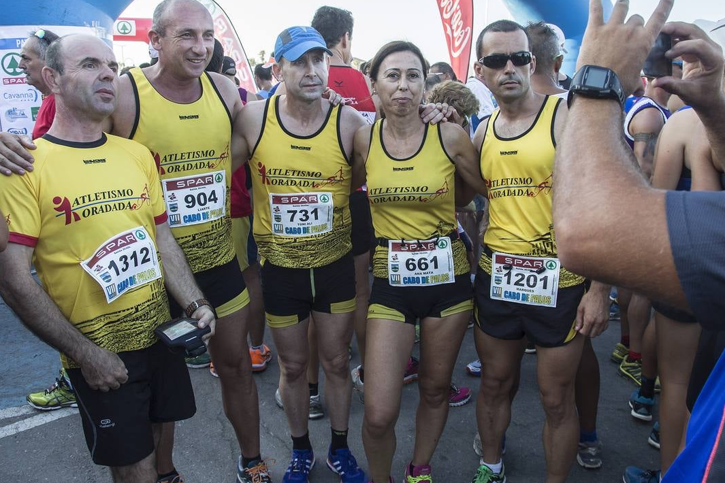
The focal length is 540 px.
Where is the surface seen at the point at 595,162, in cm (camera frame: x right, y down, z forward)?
(38, -13, 87)

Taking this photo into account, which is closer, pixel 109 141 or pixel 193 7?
pixel 109 141

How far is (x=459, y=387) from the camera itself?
392 cm

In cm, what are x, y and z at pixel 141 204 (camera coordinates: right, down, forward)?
(-91, -16, 225)

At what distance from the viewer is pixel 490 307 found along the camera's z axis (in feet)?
8.42

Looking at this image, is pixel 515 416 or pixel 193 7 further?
pixel 515 416

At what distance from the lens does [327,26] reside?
4.41 meters

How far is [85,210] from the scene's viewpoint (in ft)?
6.82

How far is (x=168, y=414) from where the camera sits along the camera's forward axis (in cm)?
237

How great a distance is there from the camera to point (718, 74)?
1.09 meters

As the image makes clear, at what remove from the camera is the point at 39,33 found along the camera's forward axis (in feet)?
9.24

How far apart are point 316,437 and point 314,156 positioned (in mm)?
1755

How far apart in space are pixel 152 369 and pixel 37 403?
204cm

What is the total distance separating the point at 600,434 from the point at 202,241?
2627 millimetres

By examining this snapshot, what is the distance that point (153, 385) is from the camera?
7.70 ft

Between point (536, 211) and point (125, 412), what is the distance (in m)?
1.94

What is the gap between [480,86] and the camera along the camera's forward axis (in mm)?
6017

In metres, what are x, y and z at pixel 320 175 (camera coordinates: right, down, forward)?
(-0.22, -0.35, 2.88)

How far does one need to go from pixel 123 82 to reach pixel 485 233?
200cm

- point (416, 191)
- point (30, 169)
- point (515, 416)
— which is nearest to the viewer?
point (30, 169)

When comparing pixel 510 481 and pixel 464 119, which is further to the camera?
pixel 464 119

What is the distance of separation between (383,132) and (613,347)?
117 inches

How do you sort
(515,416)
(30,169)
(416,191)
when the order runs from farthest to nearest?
(515,416) → (416,191) → (30,169)
